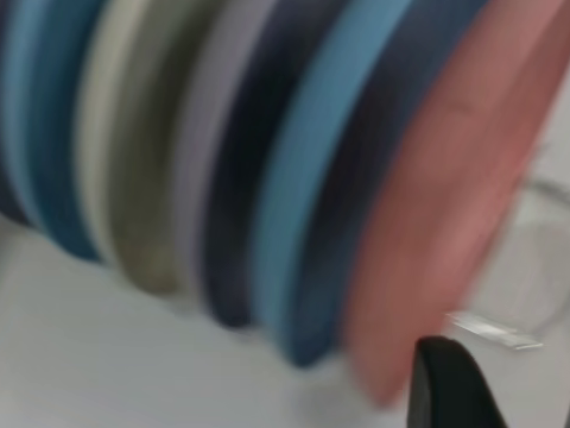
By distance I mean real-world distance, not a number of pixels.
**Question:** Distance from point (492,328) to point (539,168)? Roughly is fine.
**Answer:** 0.09 meters

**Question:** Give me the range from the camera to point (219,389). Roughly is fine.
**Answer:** 0.42 meters

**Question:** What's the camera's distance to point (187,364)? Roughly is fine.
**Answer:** 0.43 meters

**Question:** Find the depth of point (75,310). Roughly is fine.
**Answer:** 0.45 meters

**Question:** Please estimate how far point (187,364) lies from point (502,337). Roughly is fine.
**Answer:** 0.18 meters

